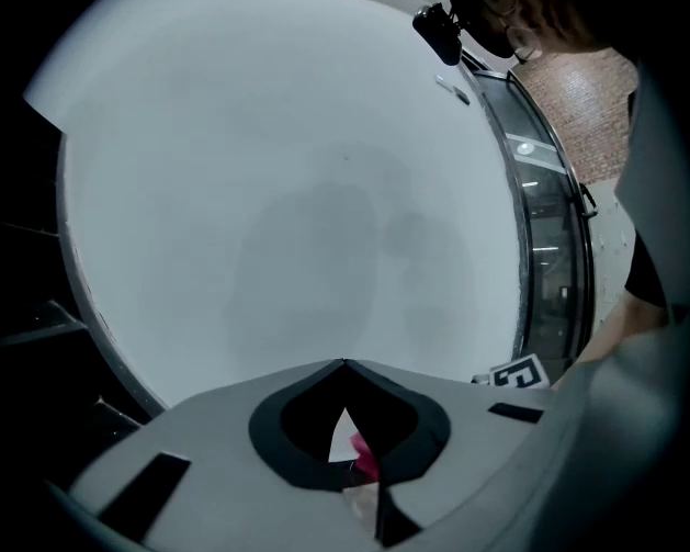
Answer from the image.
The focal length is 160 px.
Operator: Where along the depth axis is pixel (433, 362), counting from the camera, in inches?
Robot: Estimated at 11.9 inches.
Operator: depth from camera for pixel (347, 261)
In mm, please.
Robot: 263 millimeters from the camera.
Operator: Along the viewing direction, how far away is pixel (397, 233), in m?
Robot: It's about 0.285 meters away.
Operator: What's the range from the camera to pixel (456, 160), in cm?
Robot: 33.8 centimeters, roughly.
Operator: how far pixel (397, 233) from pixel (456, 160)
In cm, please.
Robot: Roughly 31.6 centimeters.
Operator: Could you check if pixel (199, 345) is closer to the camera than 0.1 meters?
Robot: no
